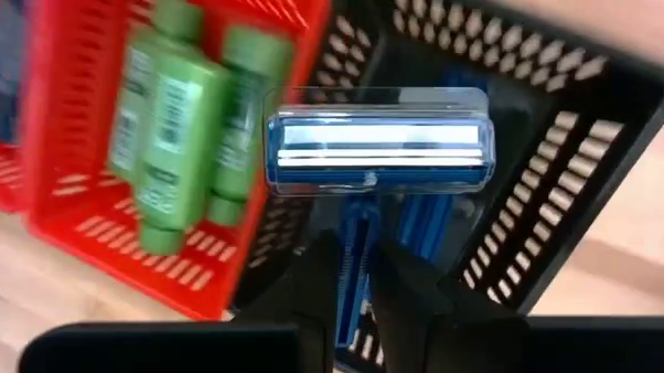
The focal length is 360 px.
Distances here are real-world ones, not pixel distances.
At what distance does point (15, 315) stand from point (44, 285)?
50 millimetres

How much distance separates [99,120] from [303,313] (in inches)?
7.09

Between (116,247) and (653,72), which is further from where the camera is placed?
(116,247)

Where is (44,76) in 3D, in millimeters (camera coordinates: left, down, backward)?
(126, -48, -154)

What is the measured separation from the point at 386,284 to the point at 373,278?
14 millimetres

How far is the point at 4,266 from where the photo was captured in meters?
0.276

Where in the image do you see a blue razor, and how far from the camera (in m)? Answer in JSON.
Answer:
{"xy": [377, 145], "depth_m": 0.080}

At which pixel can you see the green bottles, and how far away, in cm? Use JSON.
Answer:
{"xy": [179, 113], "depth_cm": 15.2}

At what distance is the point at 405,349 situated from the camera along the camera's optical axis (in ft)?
0.257

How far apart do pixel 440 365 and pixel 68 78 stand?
0.624 feet

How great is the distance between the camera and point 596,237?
17.3 cm

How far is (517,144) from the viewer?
16.6cm

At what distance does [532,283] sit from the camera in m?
0.131

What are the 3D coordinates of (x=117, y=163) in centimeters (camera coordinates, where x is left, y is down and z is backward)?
(11.5, -1.2, -19.0)

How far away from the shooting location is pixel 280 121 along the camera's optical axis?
0.270ft

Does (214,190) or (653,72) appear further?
(214,190)

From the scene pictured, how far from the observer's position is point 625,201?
0.547 ft

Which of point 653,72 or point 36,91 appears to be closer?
point 653,72

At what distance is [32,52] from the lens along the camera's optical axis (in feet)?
0.493
